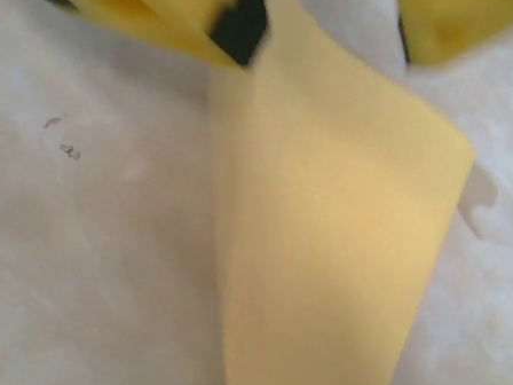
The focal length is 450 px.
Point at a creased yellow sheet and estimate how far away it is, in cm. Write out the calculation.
Pixel: (341, 174)
Edges: (215, 173), (435, 254)
Span in the image = sqrt((435 - 215)^2 + (254 - 173)^2) = 234 px
Real span: about 7.6 cm
Depth = focal length * real span / span in the image = 450 * 7.6 / 234 = 14.6 cm
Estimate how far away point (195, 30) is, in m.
0.077
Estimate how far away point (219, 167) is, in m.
0.132
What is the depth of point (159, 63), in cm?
13.7
